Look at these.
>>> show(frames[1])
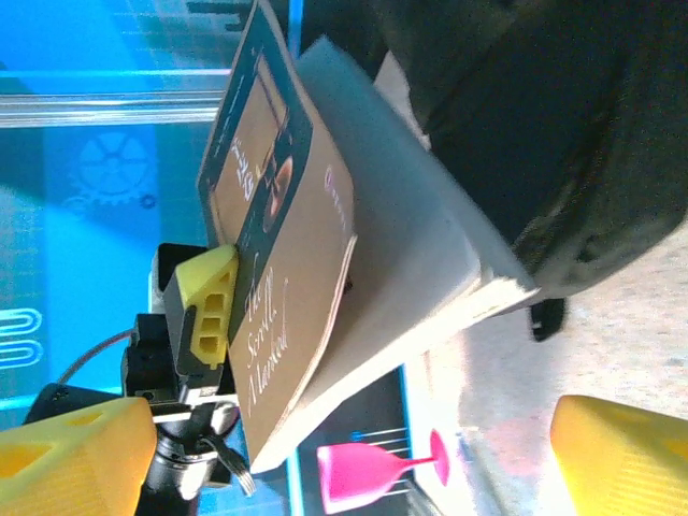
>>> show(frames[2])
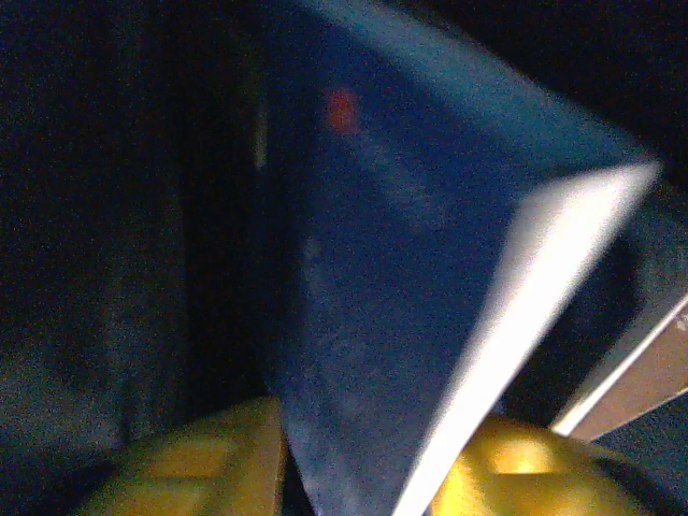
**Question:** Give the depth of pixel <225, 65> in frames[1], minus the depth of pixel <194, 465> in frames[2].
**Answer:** 0.633 metres

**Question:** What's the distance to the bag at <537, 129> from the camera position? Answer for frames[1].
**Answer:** about 0.222 metres

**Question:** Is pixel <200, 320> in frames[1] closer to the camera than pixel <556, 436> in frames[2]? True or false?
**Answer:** false

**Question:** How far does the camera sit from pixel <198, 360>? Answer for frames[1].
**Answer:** about 0.222 metres

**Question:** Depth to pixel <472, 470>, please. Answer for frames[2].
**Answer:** about 0.064 metres

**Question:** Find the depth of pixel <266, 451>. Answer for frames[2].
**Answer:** about 0.079 metres

